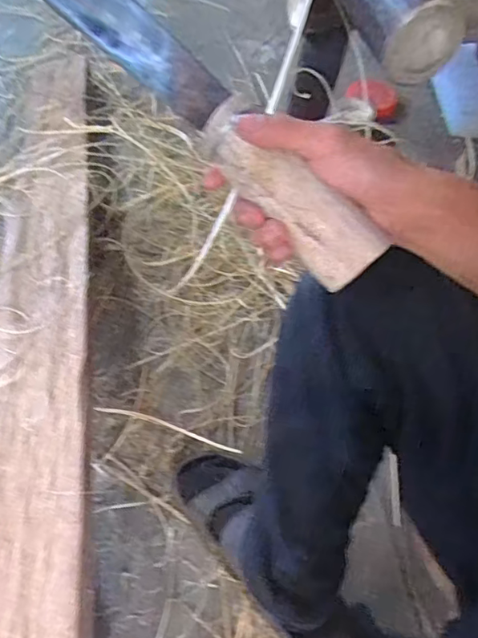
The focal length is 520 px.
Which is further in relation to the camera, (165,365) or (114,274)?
(114,274)

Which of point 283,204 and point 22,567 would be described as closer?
point 283,204

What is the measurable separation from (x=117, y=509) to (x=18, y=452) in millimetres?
151

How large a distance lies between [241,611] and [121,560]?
0.143m

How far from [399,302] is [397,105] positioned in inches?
30.71

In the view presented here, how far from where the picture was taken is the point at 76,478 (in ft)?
1.617

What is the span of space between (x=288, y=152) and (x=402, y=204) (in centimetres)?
7.4

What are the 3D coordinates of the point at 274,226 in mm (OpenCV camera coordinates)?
(20, -55, 326)

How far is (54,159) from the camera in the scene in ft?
2.559

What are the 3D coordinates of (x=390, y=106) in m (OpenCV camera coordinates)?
(0.268, -0.383, 1.018)

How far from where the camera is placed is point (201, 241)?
82.6cm

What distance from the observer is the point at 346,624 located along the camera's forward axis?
1.832 feet

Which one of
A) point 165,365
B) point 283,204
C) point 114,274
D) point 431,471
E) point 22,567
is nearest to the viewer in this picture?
point 283,204

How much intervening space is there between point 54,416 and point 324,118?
0.620 m

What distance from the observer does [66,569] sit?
0.438 m

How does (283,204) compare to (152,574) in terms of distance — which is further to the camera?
(152,574)

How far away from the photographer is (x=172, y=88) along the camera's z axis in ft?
1.112

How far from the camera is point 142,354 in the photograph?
0.717m

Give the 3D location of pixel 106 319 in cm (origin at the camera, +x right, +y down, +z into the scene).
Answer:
(-19.6, 0.3, 74.9)

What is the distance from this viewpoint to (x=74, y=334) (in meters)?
0.604

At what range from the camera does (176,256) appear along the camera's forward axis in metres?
0.818

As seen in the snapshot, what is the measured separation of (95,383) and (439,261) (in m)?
0.484

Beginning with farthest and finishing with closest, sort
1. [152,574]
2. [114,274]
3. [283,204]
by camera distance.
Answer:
[114,274], [152,574], [283,204]
